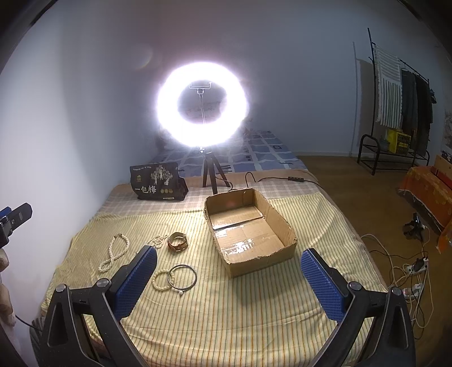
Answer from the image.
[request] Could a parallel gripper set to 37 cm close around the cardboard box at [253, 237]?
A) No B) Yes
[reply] B
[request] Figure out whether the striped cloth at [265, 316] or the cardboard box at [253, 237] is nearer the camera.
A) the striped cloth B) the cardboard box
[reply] A
